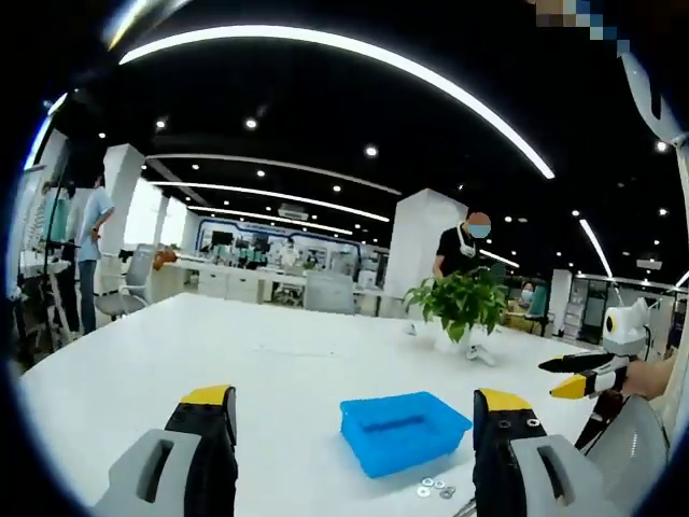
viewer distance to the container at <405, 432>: 224 mm
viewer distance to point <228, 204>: 4365 mm
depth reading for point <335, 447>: 227 mm
